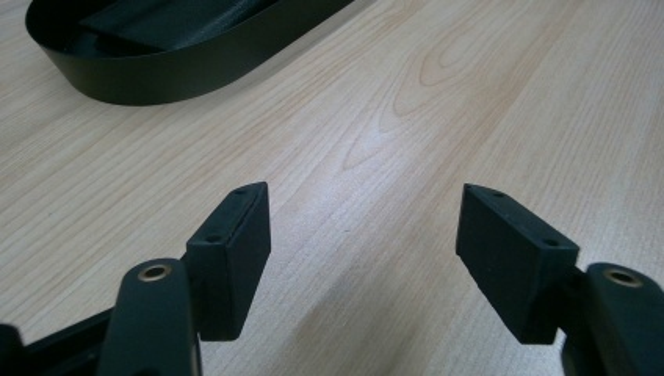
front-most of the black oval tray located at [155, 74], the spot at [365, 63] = the black oval tray located at [155, 74]
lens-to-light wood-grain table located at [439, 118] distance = 18.0 cm
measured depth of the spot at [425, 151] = 16.8 cm
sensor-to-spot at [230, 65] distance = 19.8 cm
